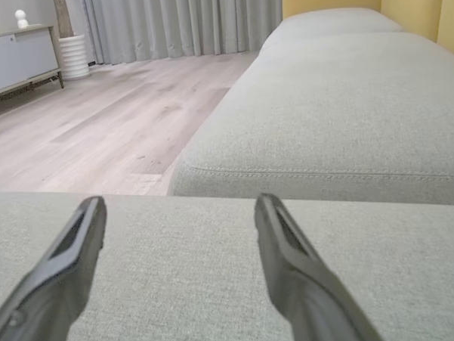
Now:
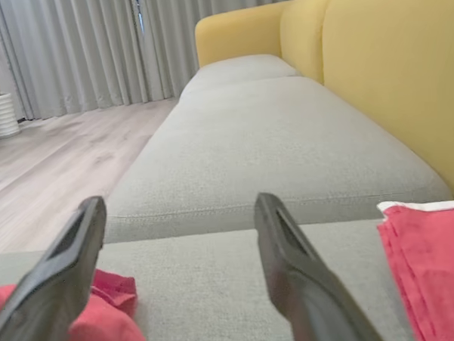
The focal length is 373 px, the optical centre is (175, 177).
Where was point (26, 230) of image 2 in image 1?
[91, 173]
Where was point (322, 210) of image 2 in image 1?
out of view
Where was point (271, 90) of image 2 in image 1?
[376, 44]
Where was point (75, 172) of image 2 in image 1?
[142, 120]
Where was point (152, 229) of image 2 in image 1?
[235, 186]
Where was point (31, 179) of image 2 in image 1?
[98, 122]
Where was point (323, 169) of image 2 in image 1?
out of view
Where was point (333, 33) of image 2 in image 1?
out of view
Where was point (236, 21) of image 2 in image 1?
out of view
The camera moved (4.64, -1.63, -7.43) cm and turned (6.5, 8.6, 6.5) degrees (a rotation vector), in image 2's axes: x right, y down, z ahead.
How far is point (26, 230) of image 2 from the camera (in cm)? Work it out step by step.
Same point in image 1: (91, 173)
Lens distortion: small
Without the rotation = (91, 173) rotated by (-6.5, -8.6, -6.5) degrees = (31, 230)
Disparity in x = 31 − 26 = 5 px, too small to triangulate
Depth by eye ≈ 141.3 cm
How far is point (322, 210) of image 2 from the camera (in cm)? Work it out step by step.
Same point in image 1: out of view, so can't triangulate
Depth by eye ≈ 55.7 cm
